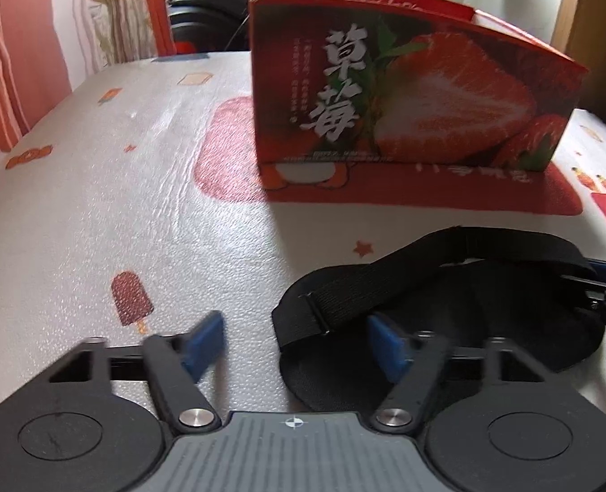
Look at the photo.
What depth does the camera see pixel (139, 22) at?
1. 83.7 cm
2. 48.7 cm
2.
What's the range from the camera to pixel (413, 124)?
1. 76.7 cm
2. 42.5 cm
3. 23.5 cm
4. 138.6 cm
3.
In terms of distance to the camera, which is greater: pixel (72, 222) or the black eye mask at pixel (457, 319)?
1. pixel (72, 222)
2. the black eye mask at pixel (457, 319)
1.
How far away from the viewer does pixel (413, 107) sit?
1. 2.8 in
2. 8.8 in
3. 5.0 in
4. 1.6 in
2.
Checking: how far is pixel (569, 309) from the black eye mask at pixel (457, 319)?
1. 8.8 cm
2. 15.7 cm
1.
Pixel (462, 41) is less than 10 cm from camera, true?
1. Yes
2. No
2.
